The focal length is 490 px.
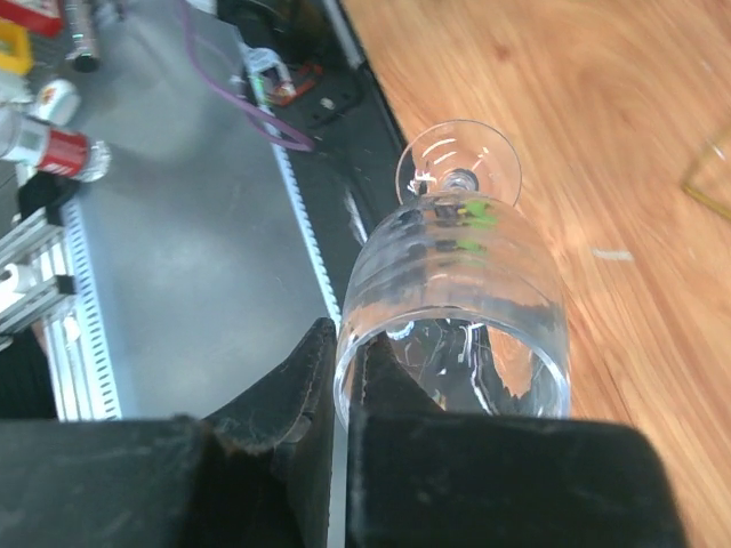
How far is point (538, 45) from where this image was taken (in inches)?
17.21

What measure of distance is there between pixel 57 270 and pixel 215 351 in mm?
330

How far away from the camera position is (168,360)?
1.968ft

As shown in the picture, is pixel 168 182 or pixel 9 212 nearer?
pixel 168 182

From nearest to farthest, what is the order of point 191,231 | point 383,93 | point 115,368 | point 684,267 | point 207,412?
point 684,267, point 383,93, point 207,412, point 191,231, point 115,368

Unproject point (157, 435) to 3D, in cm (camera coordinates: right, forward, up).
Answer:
(-1.4, 3.4, -1.1)

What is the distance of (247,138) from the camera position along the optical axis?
1.895ft

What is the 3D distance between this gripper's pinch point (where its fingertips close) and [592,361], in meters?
0.314

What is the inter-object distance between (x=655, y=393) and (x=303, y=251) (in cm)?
34.6

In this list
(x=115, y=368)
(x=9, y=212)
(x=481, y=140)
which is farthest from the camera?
(x=9, y=212)

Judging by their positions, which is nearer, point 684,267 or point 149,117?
point 684,267

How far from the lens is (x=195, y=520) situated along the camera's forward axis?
3.8cm

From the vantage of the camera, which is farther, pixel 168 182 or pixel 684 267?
pixel 168 182

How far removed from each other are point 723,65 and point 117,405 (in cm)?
73.3

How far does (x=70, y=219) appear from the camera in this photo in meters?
0.714

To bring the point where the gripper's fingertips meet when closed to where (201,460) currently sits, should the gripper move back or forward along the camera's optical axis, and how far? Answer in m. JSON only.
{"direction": "back", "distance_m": 0.110}

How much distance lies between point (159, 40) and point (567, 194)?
58.0 cm

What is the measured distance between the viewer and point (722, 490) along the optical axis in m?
0.349

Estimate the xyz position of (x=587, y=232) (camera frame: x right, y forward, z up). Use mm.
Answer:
(183, 405, 35)

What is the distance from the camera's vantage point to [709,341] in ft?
1.183

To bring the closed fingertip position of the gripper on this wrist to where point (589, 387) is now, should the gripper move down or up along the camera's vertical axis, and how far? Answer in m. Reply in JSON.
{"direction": "down", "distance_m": 0.074}

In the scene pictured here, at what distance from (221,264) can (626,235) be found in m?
0.422

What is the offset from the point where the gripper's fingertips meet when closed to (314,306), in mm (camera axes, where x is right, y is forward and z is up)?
(-46, 363, -17)

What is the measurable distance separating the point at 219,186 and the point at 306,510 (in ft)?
1.845

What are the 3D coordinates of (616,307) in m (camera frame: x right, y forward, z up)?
(0.199, 0.390, -0.027)

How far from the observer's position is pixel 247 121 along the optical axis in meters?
0.582

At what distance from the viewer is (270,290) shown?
21.28 inches
